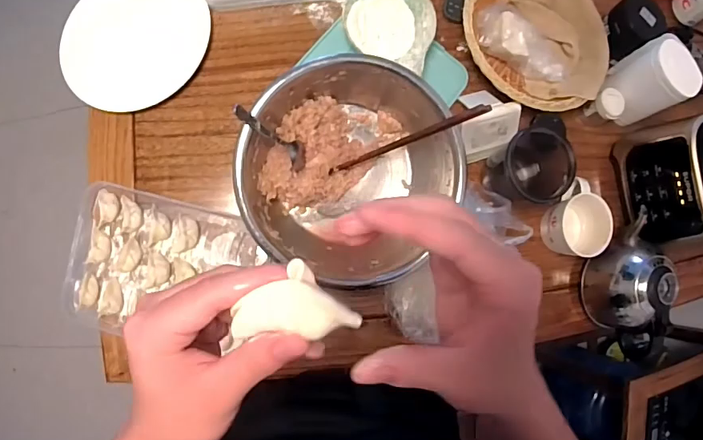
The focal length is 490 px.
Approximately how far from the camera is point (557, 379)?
1.251 m

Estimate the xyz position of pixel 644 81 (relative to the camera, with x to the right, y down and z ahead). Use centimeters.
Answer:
(44.0, -19.3, 61.2)

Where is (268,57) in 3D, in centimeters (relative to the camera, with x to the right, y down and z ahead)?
(-11.9, -23.8, 69.1)

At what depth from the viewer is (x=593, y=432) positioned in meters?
1.110

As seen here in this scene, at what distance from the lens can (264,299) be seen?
0.688 ft

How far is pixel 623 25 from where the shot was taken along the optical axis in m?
0.642

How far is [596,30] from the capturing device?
0.662 metres

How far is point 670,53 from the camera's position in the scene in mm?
552

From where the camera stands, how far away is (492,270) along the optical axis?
0.720 ft

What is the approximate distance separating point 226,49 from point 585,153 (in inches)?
23.20

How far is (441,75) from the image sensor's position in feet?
2.291

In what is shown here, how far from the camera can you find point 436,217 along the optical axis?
0.214m

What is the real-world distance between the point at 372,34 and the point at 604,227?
439 millimetres

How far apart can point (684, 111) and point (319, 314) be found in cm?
76.8

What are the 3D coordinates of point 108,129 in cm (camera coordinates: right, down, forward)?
(-36.2, -13.4, 66.3)

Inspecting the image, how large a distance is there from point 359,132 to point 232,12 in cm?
26.5
